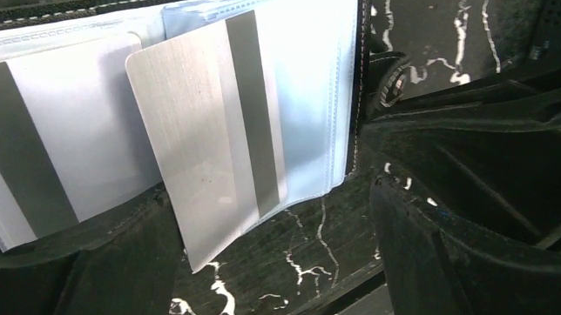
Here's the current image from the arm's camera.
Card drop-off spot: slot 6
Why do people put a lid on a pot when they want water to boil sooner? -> The lid keeps heat and steam from escaping, so the water warms up faster.
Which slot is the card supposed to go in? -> The card should go in slot 6.
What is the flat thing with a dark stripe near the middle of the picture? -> It's a pale card with a dark stripe, like the back of a bank card.
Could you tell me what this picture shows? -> It shows a close-up of pale cards with dark stripes in a black-edged holder with clear pockets, on a dark surface with white veins, with black gripper parts at the edges.
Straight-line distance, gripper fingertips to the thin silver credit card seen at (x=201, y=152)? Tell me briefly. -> Estimated at 1.5 in.
